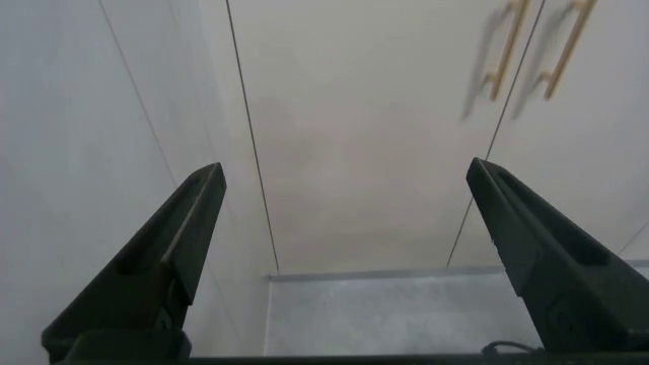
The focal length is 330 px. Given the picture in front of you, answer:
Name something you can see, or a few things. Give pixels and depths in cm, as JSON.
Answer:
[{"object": "doors", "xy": [354, 132], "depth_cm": 50.3}]

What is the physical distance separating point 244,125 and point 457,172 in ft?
1.185

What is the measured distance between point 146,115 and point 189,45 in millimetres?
127

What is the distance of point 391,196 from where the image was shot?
593 millimetres

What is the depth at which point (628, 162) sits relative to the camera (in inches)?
22.43

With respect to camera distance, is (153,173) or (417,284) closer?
(153,173)

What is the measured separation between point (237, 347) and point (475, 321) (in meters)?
0.573

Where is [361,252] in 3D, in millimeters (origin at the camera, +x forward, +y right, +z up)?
(706, 83, -146)

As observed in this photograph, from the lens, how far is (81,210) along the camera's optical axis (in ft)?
0.610

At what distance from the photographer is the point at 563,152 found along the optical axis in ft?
1.798

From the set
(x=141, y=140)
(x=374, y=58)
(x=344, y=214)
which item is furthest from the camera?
(x=344, y=214)

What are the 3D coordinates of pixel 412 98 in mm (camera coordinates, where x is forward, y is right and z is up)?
(472, 128, 123)

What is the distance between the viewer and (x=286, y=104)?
464 mm

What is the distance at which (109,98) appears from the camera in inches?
8.42

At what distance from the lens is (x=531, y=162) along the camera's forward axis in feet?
1.832

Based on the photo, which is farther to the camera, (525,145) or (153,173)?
(525,145)

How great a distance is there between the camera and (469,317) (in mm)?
790

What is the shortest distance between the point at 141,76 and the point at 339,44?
0.247 metres
